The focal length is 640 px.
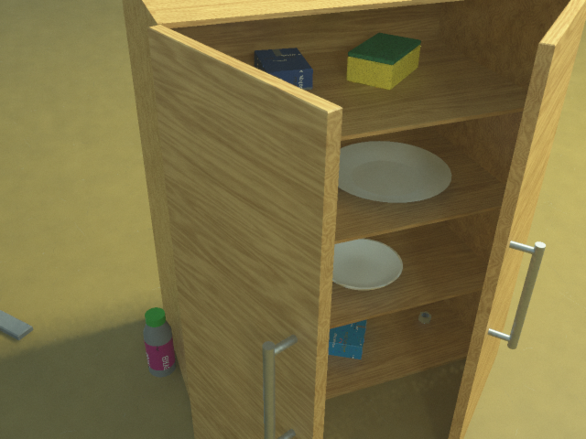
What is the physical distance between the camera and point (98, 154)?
162.2cm

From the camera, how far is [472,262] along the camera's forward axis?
3.323 feet

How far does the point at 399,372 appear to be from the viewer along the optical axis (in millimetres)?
1010

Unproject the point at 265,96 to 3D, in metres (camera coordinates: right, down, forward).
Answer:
(-0.020, -0.092, 0.474)

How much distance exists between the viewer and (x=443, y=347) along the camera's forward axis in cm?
105.8

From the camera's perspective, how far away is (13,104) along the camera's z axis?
73.70 inches

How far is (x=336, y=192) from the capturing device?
47.0 centimetres

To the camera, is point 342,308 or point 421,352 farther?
point 421,352

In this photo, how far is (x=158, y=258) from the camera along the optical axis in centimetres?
101.3

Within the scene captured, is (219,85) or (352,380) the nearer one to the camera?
(219,85)

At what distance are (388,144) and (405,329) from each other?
324 mm

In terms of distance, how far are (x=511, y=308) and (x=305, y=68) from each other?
2.008 feet

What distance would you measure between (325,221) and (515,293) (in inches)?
32.25

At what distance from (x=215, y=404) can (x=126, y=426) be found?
0.213 metres

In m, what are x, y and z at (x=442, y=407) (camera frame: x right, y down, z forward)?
(0.226, 0.284, 0.960)

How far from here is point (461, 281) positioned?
3.189 feet

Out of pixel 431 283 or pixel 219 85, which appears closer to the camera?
pixel 219 85
